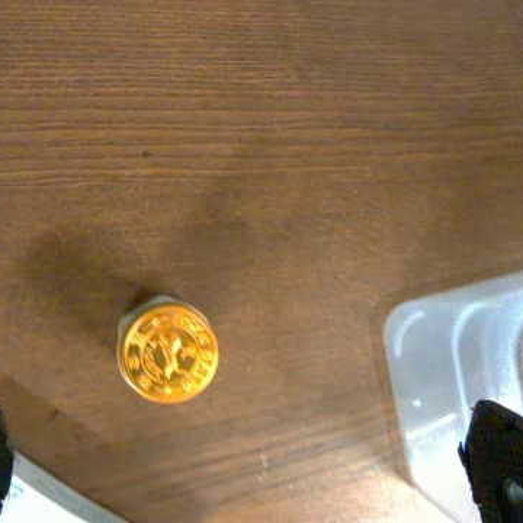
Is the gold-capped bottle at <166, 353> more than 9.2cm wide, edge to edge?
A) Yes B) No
B
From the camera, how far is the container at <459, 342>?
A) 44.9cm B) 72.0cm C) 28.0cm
C
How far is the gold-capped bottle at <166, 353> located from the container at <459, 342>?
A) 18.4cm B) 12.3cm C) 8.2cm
A
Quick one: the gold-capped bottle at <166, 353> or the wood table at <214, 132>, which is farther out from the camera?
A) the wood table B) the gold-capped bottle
A
